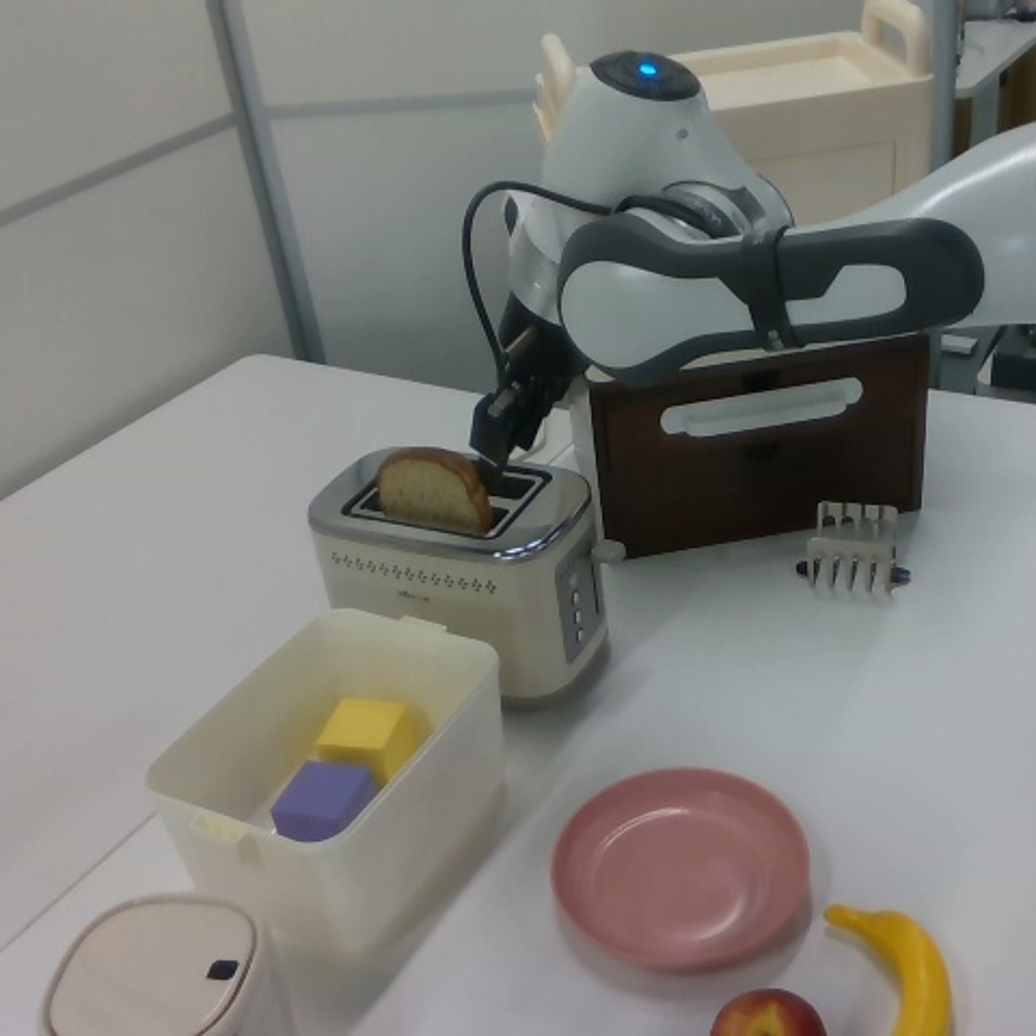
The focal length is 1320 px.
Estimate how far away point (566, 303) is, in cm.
77.8
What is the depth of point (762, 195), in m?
0.826
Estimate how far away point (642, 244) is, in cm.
74.6
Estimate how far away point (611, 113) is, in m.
0.802
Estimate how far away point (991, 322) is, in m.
0.705
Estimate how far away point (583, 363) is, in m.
0.961
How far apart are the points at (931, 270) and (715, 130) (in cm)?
21.2
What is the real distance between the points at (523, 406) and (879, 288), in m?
0.367
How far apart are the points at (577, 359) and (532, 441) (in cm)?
14.7
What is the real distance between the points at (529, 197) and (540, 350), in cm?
11.1
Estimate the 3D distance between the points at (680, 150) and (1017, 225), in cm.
23.4
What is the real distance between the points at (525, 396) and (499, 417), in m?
0.028
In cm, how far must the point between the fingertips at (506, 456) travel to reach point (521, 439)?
2.4
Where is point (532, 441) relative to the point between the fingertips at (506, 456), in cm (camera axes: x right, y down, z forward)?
2.0, -1.3, 1.1
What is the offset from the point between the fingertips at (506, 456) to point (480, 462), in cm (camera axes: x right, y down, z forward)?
-1.7, 0.7, -3.6
